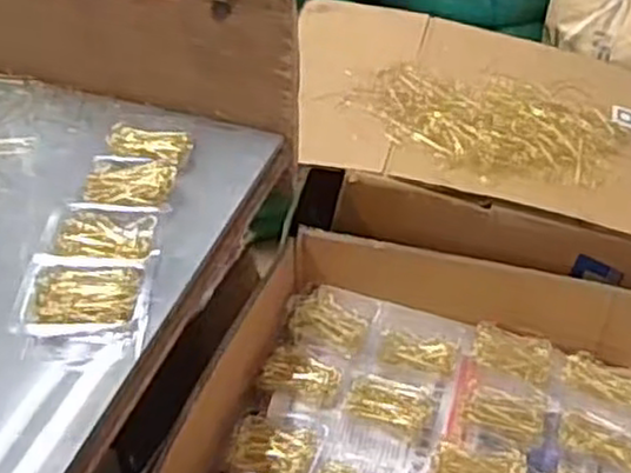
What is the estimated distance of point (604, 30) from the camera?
1.50 m

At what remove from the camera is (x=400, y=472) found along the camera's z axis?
0.68 m

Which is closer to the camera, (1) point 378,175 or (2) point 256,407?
(2) point 256,407

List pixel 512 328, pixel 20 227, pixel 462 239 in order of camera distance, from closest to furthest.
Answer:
pixel 20 227, pixel 512 328, pixel 462 239

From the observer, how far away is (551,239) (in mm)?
874

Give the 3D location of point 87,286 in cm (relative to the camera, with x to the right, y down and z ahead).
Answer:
(-16.8, 3.7, 62.3)

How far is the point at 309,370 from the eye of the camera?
2.482ft

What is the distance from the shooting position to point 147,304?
0.61 meters

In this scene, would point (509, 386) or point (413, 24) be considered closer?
point (509, 386)

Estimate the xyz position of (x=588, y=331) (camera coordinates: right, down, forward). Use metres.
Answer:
(0.251, 0.087, 0.765)

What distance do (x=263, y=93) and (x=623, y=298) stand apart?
0.38 m

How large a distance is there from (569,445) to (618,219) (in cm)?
28.4

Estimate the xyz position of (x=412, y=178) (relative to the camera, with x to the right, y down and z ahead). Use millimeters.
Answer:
(103, -61, 886)

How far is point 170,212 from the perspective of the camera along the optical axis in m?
0.69

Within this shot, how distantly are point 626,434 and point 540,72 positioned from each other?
52.6 cm

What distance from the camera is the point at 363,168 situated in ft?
2.92

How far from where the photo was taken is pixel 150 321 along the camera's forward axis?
0.61m

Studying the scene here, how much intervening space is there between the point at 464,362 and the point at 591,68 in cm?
52.8

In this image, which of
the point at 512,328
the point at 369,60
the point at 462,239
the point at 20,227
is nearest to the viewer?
the point at 20,227

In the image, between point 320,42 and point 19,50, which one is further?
point 320,42

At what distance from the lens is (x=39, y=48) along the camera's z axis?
87.0 centimetres

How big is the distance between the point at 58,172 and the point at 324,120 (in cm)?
31.7

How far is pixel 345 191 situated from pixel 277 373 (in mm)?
222
